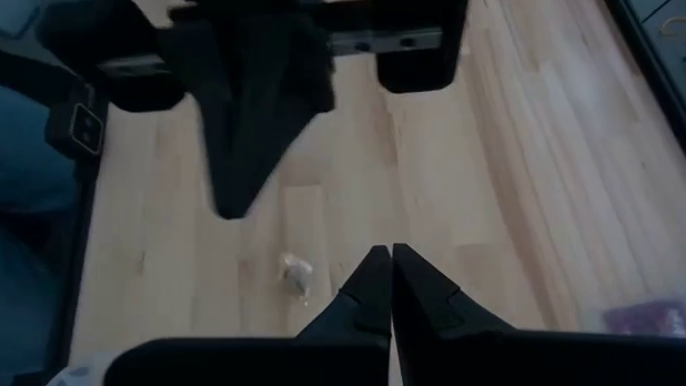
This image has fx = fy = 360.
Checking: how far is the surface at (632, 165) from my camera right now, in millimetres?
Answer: 453
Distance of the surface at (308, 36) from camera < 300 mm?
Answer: yes
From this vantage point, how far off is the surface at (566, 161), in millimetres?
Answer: 447
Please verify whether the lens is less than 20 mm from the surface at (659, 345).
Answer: no
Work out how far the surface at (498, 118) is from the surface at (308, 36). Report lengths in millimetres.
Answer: 389
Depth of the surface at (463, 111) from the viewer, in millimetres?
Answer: 463
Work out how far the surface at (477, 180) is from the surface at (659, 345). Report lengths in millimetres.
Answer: 414
